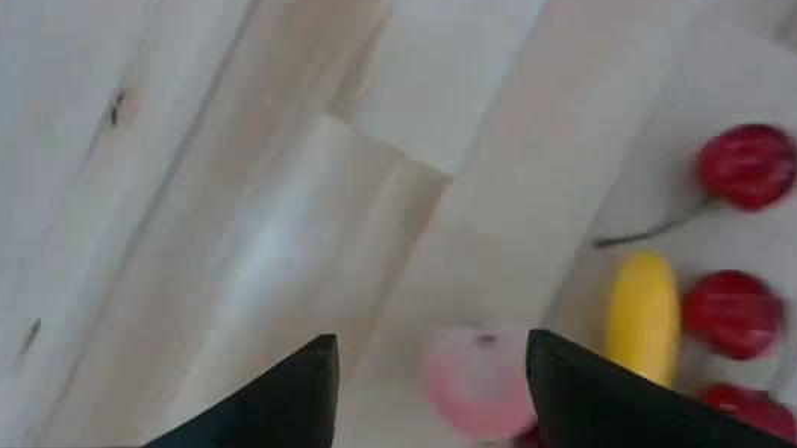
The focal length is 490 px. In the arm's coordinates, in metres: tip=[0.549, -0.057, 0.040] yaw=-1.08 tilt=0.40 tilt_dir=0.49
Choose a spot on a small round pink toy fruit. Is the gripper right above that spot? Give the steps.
Small round pink toy fruit: pixel (479, 382)
Where the gripper would land: (418, 338)
Error right in the picture ≈ 0.013 m
Error up in the picture ≈ -0.008 m
Picture right, in the arm's axes = (cos(yaw), sin(yaw)) = (cos(-1.08), sin(-1.08)) = (0.471, -0.882)
Picture up, in the arm's axes = (-sin(yaw), cos(yaw)) = (0.882, 0.471)
Move = error right · picture right + error up · picture up = 0.013 · (0.471, -0.882) + (-0.008) · (0.882, 0.471) = (-0.001, -0.015) m
Target = tip + move = (0.549, -0.057) + (-0.001, -0.015) = (0.548, -0.072) m
Distance to move = √((-0.001)² + (-0.015)²) = 0.015 m
Lined up (within 0.02 m)? 0.015 < 0.02, so yes
